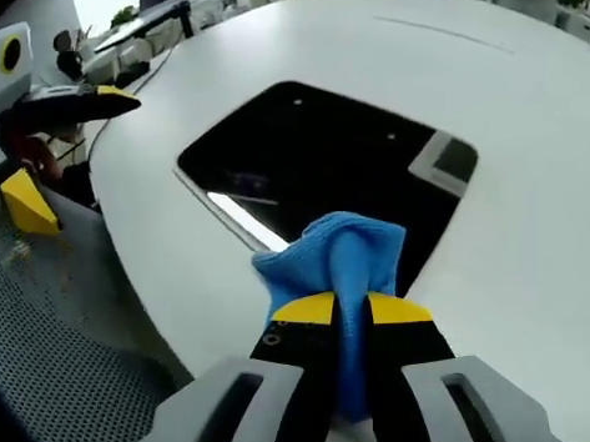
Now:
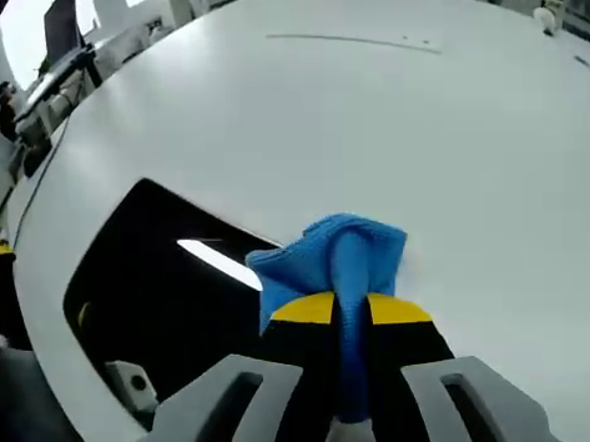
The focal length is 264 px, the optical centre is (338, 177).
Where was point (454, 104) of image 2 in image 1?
[518, 82]
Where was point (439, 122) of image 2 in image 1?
[508, 89]
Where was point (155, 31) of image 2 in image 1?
[229, 9]
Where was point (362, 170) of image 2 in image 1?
[459, 100]
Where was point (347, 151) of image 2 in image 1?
[449, 90]
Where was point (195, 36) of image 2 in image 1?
[299, 8]
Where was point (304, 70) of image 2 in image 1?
[410, 43]
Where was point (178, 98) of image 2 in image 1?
[303, 44]
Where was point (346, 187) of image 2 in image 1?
[450, 106]
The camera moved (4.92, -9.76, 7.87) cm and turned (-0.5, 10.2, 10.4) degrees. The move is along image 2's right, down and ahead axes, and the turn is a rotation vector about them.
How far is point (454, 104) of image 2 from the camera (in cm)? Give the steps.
In image 1: (518, 82)
Lens distortion: too large to triangulate
Depth by eye ≈ 24.1 cm
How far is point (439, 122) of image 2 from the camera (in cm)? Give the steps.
In image 1: (508, 89)
Lens distortion: too large to triangulate
Depth by eye ≈ 22.2 cm
